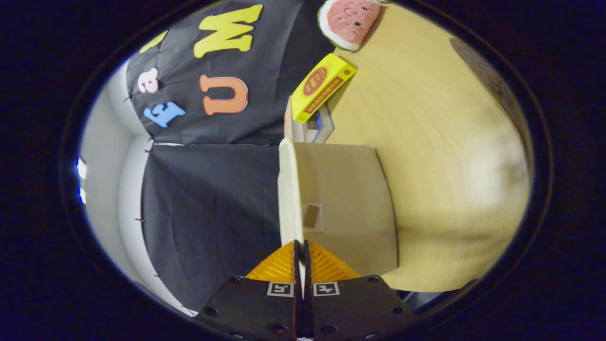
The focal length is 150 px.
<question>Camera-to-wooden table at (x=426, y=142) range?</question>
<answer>16.6 centimeters</answer>
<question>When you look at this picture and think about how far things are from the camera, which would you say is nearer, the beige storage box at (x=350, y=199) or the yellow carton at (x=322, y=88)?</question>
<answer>the beige storage box</answer>
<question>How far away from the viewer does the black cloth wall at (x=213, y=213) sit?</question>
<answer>88.8 centimeters</answer>
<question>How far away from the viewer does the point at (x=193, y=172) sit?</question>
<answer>90.7 centimeters</answer>
